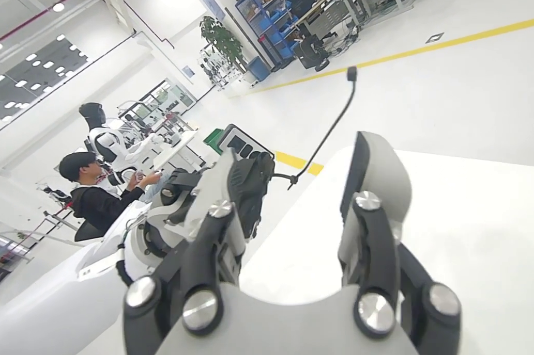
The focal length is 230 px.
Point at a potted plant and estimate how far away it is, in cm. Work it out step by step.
Position in the image: (214, 32)
Edges: (201, 20), (244, 61)
Size in the image = √((244 − 201)² + (61 − 20)²) = 59 px
Real size ≈ 121.7 cm
Distance = focal length × real size / size in the image = 230 × 121.7 / 59 = 474.4 cm
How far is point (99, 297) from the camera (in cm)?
23.3
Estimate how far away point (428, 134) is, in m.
1.361
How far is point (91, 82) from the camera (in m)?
5.103
